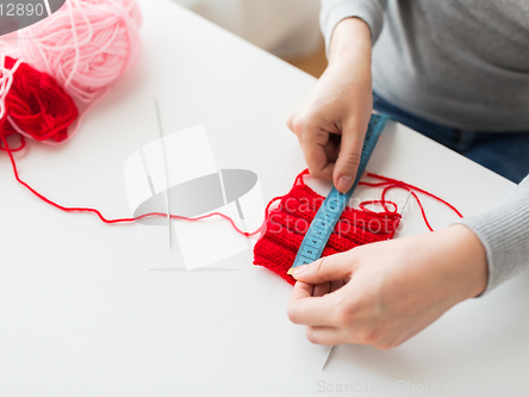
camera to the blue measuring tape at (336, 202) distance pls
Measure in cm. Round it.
44

